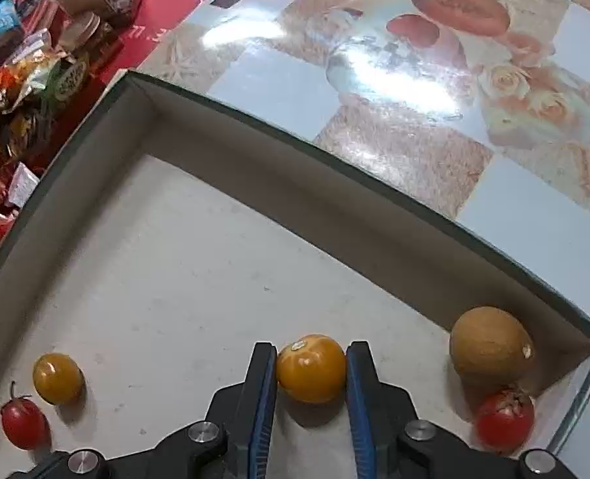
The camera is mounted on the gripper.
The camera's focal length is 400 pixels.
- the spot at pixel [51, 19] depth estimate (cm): 59
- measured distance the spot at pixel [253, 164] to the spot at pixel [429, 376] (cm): 11
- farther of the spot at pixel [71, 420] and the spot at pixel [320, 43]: spot at pixel [320, 43]
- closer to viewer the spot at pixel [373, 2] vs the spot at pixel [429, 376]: spot at pixel [429, 376]
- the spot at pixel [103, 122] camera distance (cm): 16
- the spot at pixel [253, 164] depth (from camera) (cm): 16
